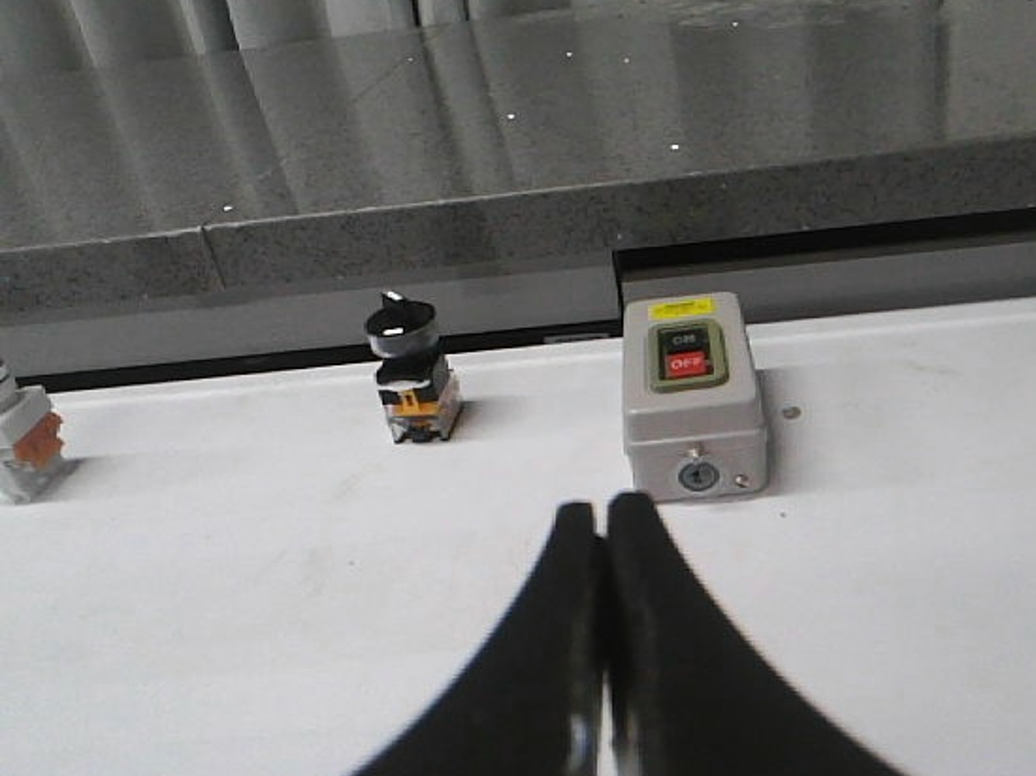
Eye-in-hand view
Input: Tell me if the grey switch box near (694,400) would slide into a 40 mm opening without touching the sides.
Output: no
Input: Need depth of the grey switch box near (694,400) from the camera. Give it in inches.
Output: 14.7
